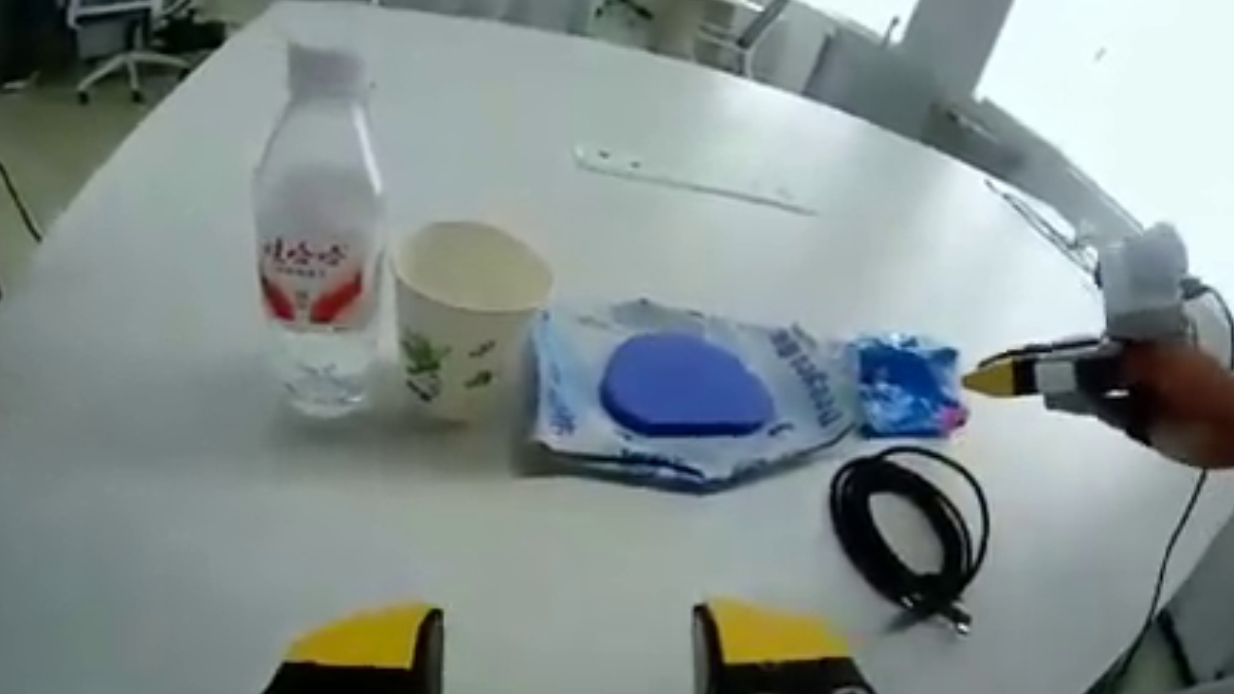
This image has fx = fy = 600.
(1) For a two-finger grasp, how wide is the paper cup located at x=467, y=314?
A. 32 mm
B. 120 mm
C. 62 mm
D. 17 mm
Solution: C
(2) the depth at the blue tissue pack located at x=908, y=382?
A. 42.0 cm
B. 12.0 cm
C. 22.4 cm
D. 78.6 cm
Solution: A
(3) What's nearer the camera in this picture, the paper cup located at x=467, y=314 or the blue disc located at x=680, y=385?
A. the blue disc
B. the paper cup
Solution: B
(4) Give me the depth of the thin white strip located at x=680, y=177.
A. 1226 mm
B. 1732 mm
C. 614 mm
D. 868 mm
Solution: C
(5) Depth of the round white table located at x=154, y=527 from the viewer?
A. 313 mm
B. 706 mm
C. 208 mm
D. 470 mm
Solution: C
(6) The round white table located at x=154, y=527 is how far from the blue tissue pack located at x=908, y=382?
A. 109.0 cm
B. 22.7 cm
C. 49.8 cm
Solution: C
